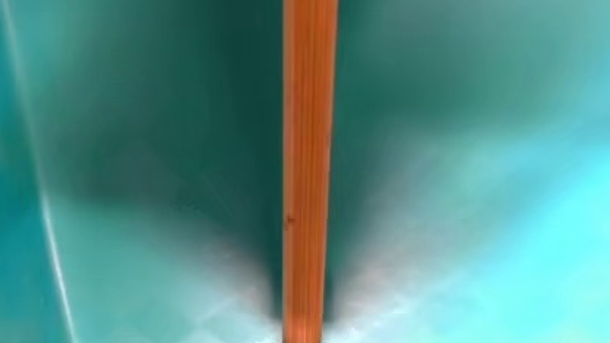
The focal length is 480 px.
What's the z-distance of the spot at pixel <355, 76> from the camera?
82 millimetres.
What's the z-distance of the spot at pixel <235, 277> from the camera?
101 millimetres.
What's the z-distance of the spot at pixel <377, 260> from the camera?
98 millimetres.
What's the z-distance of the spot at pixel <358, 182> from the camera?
90 millimetres.
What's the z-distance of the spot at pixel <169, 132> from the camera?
88 millimetres.
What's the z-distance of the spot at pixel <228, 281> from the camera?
101 millimetres.
